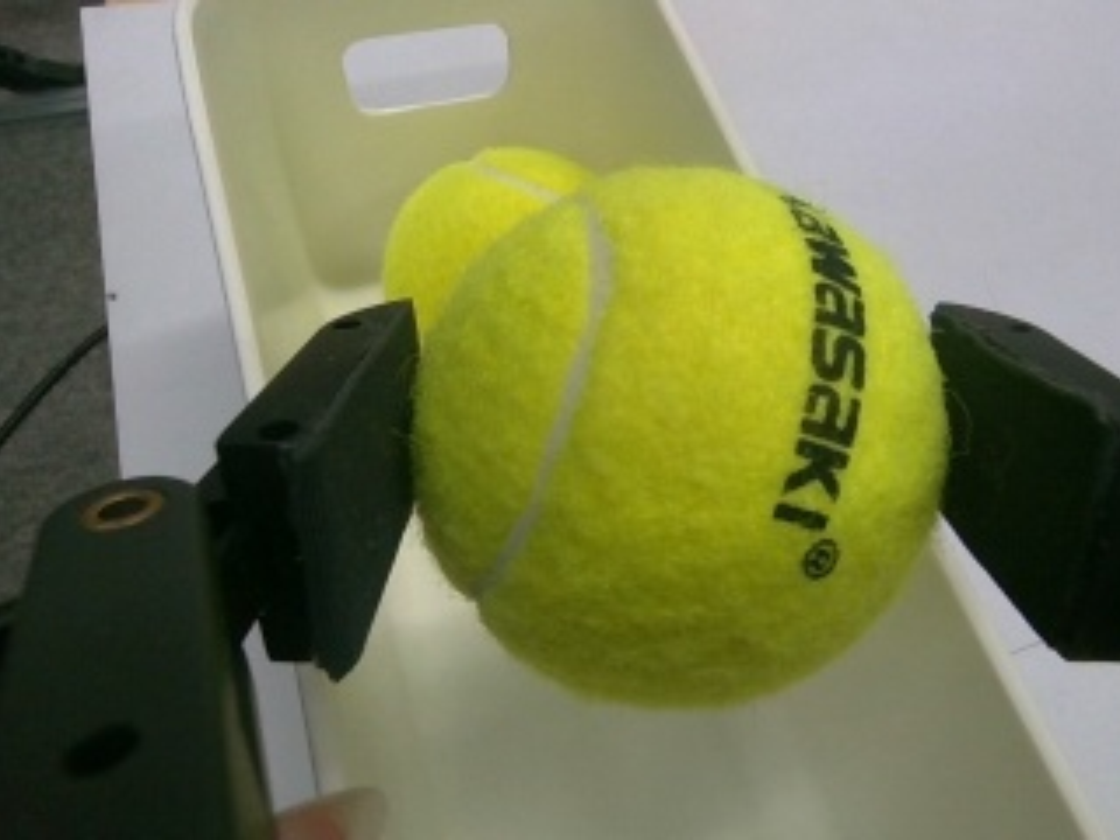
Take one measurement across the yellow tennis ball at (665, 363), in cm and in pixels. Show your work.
Real size ~ 5.5 cm
Edges: (665, 166), (665, 705)
Apparent size = 705 - 166 = 539 px
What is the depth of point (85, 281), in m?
0.986
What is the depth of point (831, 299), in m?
0.069
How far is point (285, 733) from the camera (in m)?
0.193
